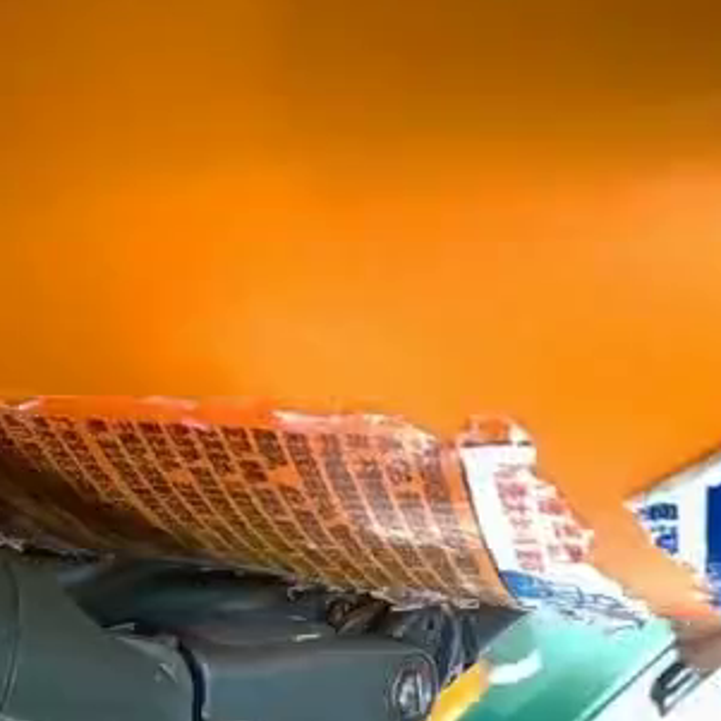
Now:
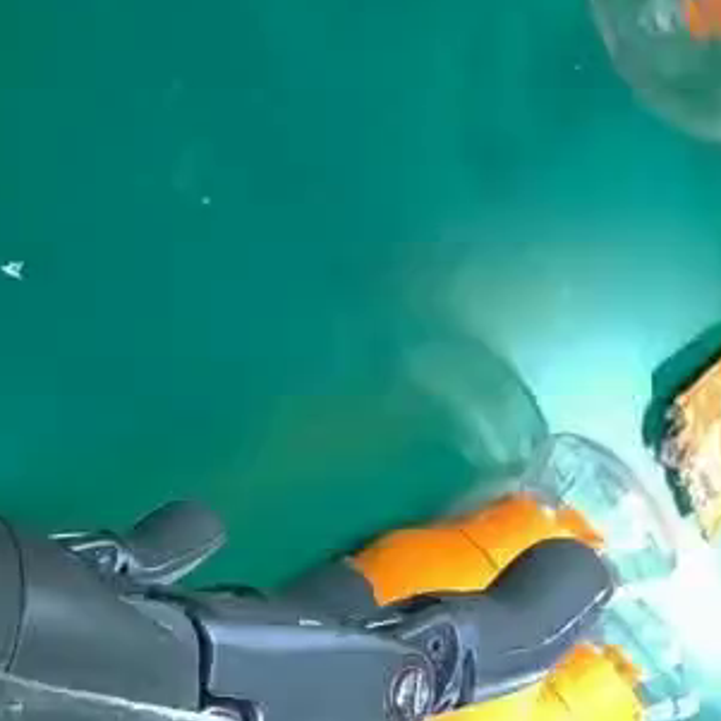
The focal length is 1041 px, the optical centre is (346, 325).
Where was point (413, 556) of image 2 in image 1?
hidden
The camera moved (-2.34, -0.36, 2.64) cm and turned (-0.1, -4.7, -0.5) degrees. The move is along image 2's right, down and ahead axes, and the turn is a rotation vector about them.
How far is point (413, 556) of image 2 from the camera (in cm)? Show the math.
Same point in image 1: hidden, so can't triangulate
Depth ≈ 31.9 cm
